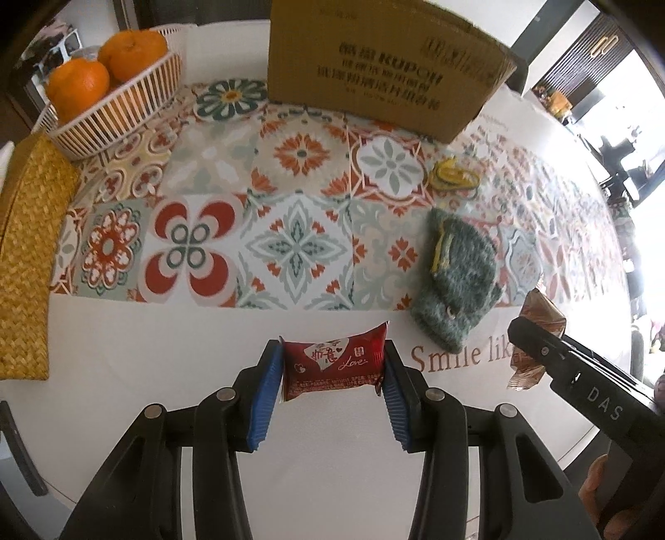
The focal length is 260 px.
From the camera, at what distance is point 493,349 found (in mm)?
218

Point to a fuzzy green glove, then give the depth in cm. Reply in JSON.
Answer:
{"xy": [456, 274], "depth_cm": 19.2}

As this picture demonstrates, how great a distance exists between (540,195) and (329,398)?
442 mm

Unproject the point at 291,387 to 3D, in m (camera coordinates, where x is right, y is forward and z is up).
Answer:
(-0.017, 0.111, -0.049)

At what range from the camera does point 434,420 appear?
2.46 inches

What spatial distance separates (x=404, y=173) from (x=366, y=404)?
224 millimetres

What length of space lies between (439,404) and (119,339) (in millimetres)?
233

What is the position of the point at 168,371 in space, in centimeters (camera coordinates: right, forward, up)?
(-12.7, 16.4, -7.1)

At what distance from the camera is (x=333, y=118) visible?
0.247 metres

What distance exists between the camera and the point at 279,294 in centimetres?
19.4

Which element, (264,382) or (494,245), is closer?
(264,382)

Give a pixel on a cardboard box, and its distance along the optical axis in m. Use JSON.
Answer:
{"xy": [382, 71], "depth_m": 0.181}

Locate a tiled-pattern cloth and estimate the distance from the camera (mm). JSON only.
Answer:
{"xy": [298, 217], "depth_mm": 211}

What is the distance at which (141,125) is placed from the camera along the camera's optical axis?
0.204 m

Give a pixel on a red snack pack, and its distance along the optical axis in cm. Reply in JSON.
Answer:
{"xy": [335, 366], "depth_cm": 10.8}

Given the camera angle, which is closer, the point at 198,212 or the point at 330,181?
the point at 198,212

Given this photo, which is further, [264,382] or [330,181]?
[330,181]

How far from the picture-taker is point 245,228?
200 mm

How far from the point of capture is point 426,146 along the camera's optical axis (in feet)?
0.860

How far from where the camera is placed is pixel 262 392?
3.02 inches

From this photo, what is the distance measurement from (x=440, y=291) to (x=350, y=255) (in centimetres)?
8.0
